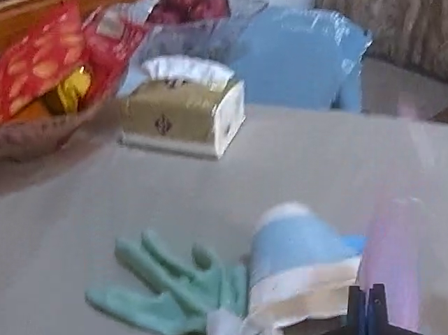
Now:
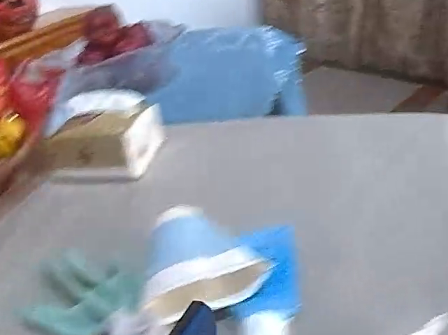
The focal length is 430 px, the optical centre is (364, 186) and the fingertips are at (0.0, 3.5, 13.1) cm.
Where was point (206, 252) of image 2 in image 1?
[325, 258]
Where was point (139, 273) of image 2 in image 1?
[240, 269]
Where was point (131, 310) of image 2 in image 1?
[237, 311]
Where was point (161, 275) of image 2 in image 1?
[278, 278]
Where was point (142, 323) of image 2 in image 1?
[251, 327]
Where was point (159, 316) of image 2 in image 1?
[273, 322]
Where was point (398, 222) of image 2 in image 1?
out of view
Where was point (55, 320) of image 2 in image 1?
[136, 308]
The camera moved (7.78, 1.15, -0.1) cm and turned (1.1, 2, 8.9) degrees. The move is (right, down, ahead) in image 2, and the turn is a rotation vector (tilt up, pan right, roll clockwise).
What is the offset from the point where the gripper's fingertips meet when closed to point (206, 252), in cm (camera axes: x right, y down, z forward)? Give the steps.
Match in image 1: (325, 258)
Lens distortion: too large to triangulate
Depth by eye ≈ 26.5 cm
Right of the camera ≈ -10.3 cm
Down from the camera ≈ 4.3 cm
From the fingertips = (right, down, depth) - fingertips = (-10.3, 4.3, 26.5) - (0.0, 3.5, 13.1) = (-10.3, 0.8, 13.4) cm
If I closed now, would that point be between the fingertips? no
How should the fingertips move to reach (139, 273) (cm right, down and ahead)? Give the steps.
Match in image 1: (240, 269)
Lens distortion: too large to triangulate
Depth by eye ≈ 27.8 cm
Right of the camera ≈ -16.4 cm
Down from the camera ≈ 6.3 cm
From the fingertips = (right, down, depth) - fingertips = (-16.4, 6.3, 27.8) - (0.0, 3.5, 13.1) = (-16.4, 2.8, 14.7) cm
If I closed now, would that point be between the fingertips? no
